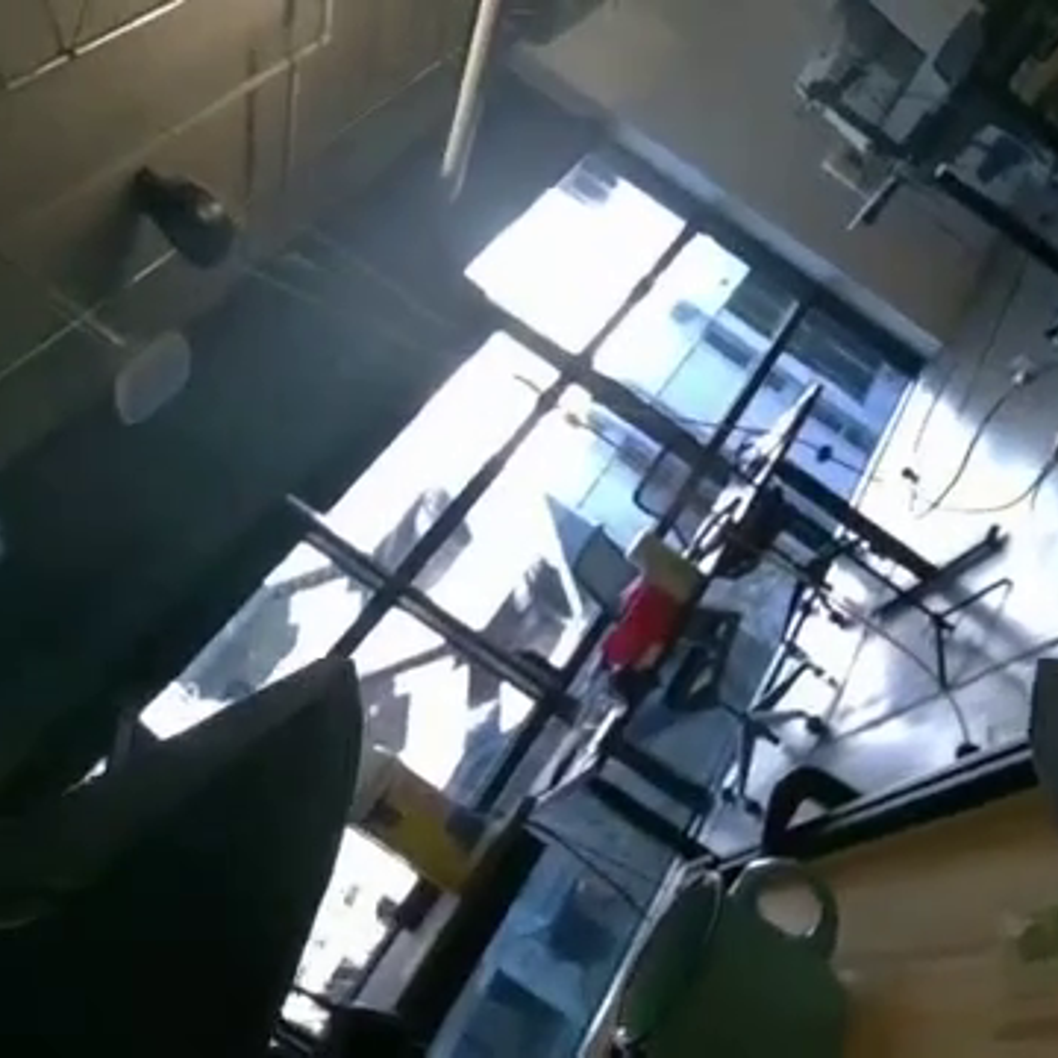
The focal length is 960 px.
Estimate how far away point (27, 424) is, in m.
3.204
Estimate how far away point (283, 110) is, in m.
3.549
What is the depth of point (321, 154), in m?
3.868
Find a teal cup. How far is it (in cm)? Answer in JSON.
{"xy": [736, 988], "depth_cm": 53.9}
